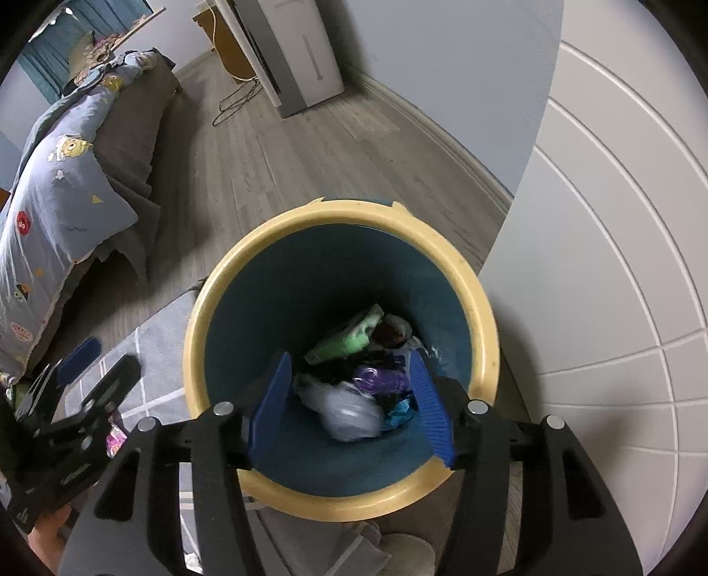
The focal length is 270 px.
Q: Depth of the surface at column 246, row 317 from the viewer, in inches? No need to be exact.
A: ~11 in
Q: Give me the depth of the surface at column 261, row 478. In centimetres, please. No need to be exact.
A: ~17 cm
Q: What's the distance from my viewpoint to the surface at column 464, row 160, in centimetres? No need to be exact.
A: ~47 cm
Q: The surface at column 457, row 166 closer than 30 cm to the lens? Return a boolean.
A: False
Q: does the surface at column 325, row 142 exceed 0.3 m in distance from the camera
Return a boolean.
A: True
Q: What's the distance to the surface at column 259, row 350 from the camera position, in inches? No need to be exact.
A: ~12 in
